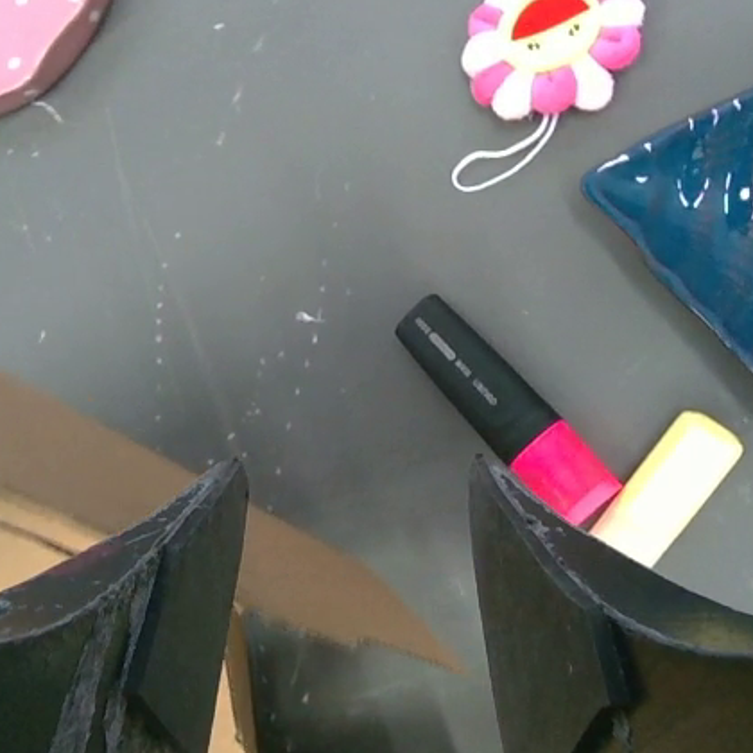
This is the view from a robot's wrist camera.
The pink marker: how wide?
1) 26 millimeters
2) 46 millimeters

1

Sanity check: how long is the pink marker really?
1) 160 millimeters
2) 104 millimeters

2

